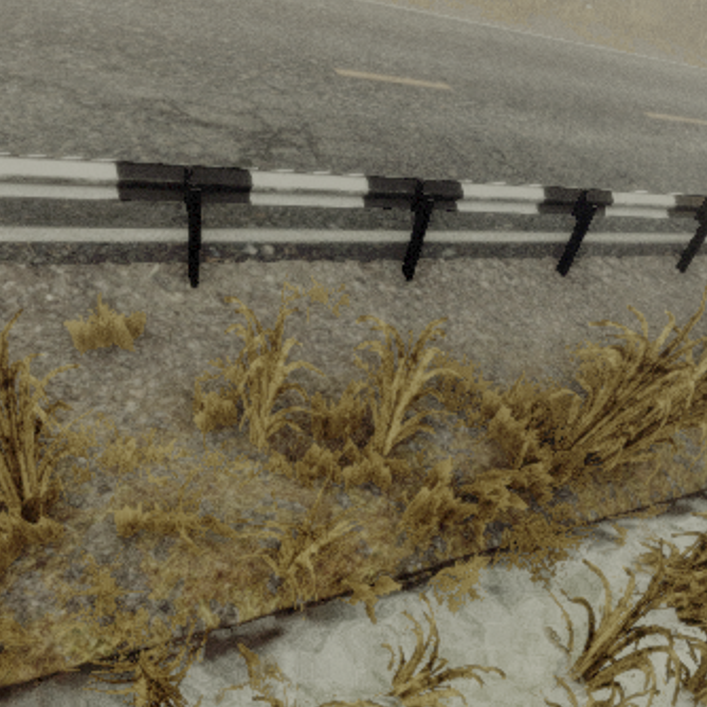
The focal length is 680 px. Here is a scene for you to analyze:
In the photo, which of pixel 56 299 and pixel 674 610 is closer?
pixel 674 610

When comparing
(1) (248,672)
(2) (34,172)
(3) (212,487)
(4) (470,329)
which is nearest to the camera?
(1) (248,672)

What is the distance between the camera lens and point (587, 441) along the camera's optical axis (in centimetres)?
526

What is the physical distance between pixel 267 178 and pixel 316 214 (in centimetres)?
117

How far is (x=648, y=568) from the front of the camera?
5060 millimetres

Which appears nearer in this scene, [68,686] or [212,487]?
[68,686]

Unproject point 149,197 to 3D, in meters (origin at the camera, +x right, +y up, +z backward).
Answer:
(-1.52, 1.15, -5.95)

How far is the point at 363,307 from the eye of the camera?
6.56 m

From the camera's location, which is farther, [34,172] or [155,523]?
[34,172]

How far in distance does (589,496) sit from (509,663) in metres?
1.54

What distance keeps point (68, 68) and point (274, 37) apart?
319 cm

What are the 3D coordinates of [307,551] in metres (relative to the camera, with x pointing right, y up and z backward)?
(-0.24, -1.08, -3.65)

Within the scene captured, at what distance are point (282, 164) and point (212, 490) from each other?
427cm

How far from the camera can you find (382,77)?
1028cm

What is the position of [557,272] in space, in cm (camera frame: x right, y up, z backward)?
(239, 93, -782)

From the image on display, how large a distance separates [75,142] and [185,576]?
15.2 feet

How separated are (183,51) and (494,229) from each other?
431 cm

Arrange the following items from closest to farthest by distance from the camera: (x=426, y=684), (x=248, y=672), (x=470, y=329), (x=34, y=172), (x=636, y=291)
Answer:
(x=426, y=684) < (x=248, y=672) < (x=34, y=172) < (x=470, y=329) < (x=636, y=291)

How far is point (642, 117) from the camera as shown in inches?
474

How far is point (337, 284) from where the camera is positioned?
265 inches

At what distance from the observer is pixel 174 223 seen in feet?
21.9

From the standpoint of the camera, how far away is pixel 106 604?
394 centimetres

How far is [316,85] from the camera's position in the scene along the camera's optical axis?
31.1 ft
